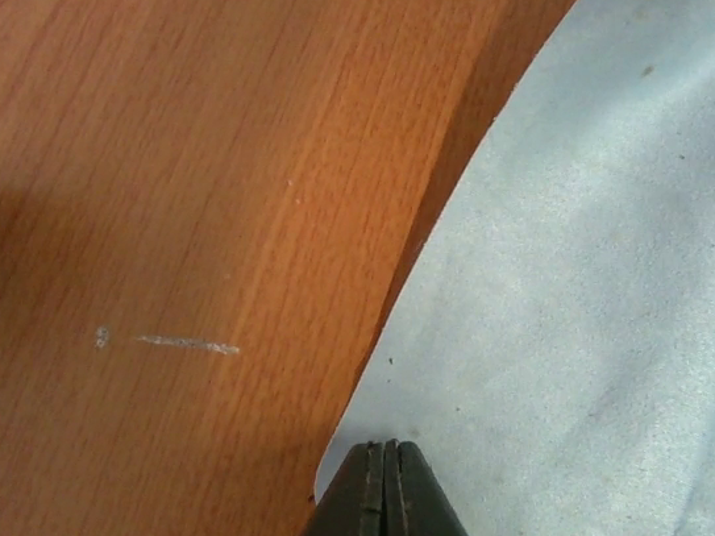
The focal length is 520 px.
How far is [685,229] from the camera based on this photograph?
3.68 inches

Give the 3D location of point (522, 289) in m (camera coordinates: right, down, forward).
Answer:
(0.031, 0.004, 0.097)

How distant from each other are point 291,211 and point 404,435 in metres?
0.051

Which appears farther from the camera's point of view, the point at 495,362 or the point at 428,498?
the point at 495,362

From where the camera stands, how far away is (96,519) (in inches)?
4.14

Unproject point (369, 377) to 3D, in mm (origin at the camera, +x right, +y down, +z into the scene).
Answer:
(2, 22, 101)

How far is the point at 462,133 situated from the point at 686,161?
0.043 meters

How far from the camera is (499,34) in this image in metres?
0.110

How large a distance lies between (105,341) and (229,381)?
30 millimetres

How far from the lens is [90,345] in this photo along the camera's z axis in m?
0.113

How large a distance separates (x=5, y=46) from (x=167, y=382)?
0.095 m

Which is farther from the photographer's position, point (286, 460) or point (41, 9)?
point (41, 9)

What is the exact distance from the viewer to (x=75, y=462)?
108 millimetres

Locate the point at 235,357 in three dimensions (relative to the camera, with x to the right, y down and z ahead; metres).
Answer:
(-0.025, 0.019, 0.107)

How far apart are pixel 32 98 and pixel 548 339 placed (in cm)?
13.1

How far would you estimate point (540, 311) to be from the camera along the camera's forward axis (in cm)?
9.6

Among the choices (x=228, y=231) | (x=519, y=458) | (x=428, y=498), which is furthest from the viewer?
(x=228, y=231)

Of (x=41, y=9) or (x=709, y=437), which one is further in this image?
(x=41, y=9)

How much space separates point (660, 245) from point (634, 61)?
0.123ft

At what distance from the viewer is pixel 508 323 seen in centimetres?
9.6

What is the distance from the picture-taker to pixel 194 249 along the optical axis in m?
0.113

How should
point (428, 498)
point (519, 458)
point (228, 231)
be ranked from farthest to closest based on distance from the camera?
point (228, 231) → point (519, 458) → point (428, 498)

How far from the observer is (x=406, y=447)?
88 millimetres
